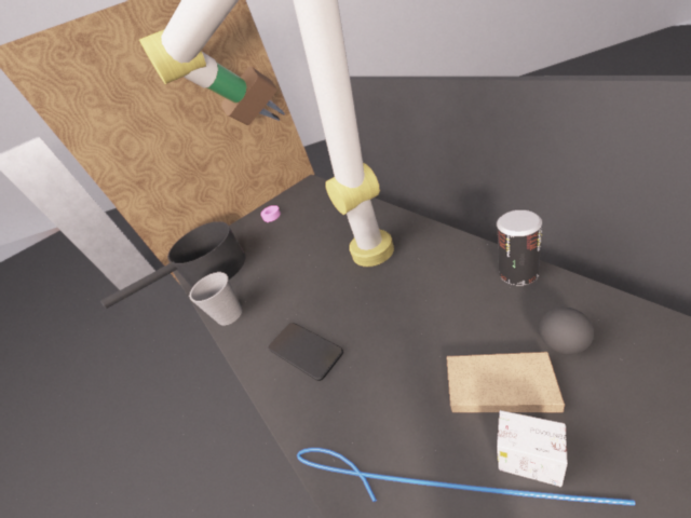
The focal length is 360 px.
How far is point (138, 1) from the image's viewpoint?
2.687ft

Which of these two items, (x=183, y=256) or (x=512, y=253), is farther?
(x=183, y=256)

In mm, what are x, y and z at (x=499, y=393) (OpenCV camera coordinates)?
(209, 183, 485)

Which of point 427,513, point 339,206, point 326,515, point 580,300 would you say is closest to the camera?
point 427,513

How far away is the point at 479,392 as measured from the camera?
19.44 inches

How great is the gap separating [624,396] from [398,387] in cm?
29.3

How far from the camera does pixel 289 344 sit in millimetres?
680

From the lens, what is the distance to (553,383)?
1.554 feet

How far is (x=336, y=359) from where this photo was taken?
0.62 metres

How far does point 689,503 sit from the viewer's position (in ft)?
1.21

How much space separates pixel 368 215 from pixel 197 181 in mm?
585

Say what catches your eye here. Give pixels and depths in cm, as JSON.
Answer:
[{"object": "cup", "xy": [219, 303], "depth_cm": 74.2}, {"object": "can", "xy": [519, 246], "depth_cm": 57.5}, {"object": "pot", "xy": [190, 250], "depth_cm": 99.0}, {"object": "box", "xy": [532, 448], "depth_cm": 38.4}]

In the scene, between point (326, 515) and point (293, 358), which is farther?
point (293, 358)

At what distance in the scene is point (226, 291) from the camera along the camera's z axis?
746 millimetres

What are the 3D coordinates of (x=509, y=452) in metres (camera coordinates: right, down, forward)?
(0.182, 0.215, 0.397)

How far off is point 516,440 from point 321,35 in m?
0.55

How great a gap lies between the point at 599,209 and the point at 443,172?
384mm

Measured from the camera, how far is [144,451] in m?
1.58
